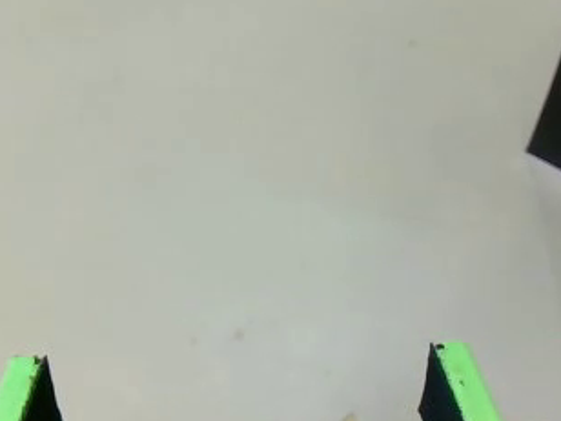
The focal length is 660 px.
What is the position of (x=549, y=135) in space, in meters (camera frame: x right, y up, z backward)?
(0.150, 0.040, -0.348)

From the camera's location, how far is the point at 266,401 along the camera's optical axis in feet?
1.176

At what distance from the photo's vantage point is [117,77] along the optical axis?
445mm

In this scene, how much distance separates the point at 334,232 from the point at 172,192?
4.09 inches

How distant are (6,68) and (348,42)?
0.256m

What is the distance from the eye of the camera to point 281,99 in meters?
0.418

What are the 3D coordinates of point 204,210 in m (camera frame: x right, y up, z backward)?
(-0.046, 0.000, -0.402)

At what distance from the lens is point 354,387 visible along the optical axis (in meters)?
0.354

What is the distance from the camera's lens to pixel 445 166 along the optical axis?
386 millimetres

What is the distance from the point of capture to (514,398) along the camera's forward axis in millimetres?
337

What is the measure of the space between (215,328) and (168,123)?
0.139 meters

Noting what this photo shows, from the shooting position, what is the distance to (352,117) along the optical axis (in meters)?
0.406

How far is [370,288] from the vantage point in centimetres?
37.0

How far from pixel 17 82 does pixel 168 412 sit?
26.7 centimetres

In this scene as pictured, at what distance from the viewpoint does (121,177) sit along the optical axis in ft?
1.374

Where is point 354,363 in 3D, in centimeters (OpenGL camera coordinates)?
(4.1, -8.4, -35.8)

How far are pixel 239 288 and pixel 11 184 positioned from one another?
17.9cm

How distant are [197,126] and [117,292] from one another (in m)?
0.117

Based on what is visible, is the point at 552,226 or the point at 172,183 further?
the point at 172,183
